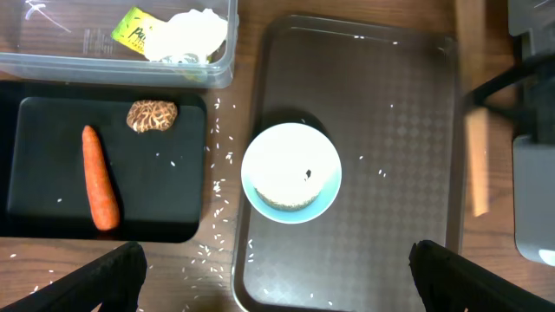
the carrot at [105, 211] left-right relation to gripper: left
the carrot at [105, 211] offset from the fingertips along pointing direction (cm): 21
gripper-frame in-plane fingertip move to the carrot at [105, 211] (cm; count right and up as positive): -21, -14
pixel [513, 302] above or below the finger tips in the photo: below
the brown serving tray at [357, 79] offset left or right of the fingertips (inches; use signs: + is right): +4
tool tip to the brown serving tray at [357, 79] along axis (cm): 33
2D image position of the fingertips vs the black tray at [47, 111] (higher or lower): lower
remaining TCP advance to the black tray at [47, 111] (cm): 29
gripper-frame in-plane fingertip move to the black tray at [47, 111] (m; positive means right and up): -0.31, -0.04
